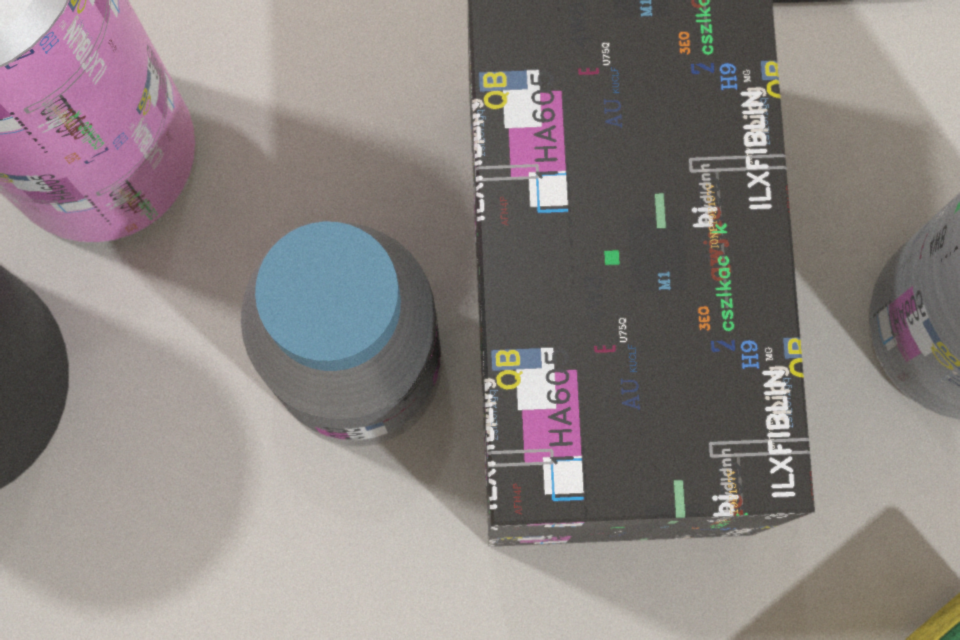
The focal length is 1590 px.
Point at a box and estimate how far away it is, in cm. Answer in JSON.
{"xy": [634, 272], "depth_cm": 34.4}
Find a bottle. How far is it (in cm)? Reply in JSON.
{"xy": [344, 332], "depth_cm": 33.2}
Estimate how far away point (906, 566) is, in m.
0.412
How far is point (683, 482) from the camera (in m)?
0.335
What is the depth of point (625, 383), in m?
0.340
